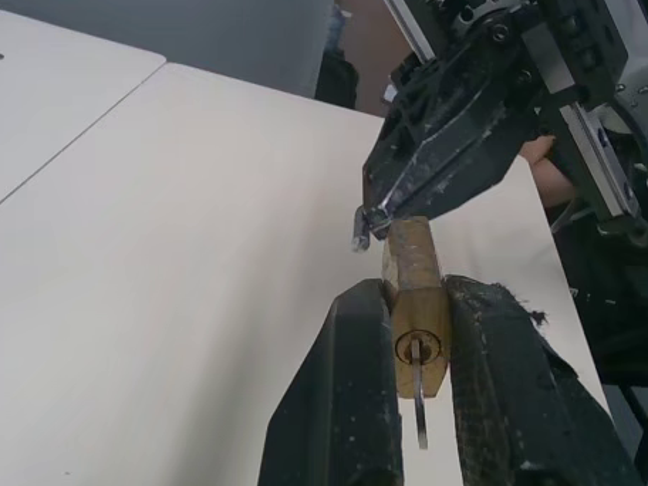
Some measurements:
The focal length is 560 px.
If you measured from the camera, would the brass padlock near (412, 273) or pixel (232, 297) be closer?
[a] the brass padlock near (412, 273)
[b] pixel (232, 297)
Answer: [a]
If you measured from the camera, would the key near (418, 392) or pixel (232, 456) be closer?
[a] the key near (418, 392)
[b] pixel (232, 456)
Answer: [a]
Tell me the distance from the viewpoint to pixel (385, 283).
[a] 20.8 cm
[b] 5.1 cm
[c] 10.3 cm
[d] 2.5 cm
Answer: [c]
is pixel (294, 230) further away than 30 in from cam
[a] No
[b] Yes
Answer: [a]
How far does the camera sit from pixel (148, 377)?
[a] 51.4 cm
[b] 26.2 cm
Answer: [b]
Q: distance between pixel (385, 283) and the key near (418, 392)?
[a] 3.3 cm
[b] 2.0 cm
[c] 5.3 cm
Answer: [b]
